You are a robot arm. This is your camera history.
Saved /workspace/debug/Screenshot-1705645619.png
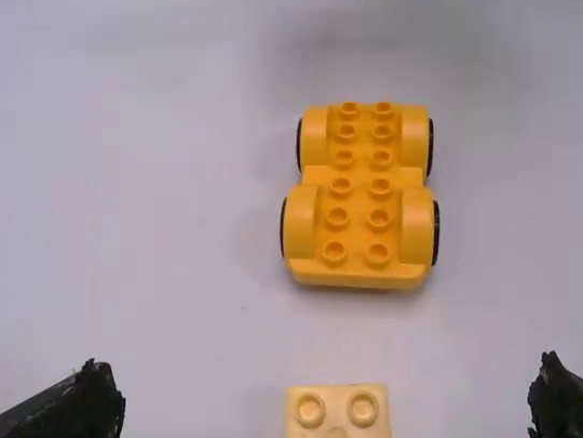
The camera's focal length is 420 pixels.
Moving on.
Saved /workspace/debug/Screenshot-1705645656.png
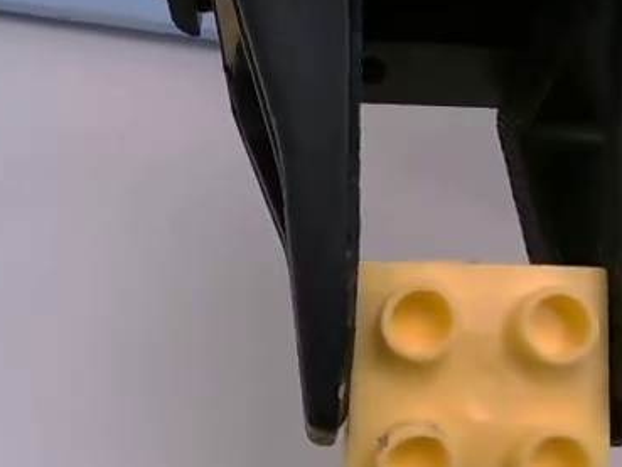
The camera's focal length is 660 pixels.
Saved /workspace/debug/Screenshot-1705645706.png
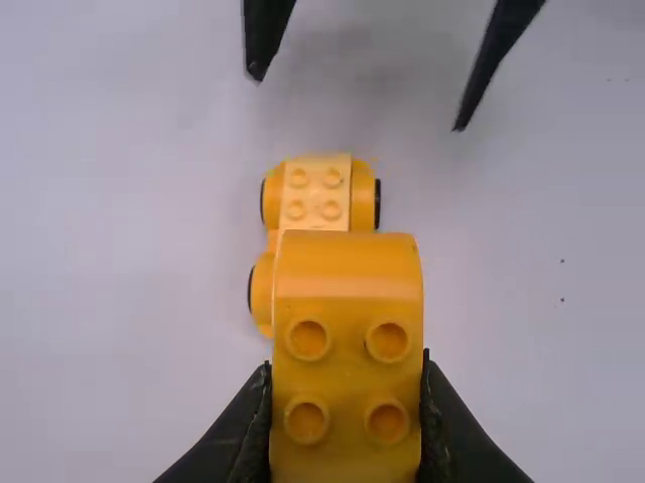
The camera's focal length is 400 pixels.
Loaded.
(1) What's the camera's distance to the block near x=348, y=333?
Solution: 0.081 m.
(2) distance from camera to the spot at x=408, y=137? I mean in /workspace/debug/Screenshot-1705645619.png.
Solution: 0.174 m.
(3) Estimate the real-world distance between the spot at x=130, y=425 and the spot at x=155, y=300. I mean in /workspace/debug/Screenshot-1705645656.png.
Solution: 0.062 m.
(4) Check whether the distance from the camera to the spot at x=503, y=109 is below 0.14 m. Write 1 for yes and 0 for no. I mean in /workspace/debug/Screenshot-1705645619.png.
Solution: 0
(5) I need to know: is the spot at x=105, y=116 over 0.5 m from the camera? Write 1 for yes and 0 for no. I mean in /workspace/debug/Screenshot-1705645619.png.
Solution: 0
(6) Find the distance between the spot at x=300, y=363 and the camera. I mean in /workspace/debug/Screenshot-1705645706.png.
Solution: 0.080 m.
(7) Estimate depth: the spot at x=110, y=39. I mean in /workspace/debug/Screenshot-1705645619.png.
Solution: 0.311 m.
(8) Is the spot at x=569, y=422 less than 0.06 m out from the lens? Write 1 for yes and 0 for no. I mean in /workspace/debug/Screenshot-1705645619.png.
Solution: 0
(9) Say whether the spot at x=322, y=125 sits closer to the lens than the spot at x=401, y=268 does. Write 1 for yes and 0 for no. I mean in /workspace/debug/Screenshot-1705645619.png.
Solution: 0
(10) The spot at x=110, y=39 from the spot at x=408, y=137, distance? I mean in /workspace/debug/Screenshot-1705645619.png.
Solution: 0.242 m.
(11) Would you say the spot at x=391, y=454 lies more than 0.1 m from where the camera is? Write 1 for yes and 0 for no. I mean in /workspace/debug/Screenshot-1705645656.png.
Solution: 0
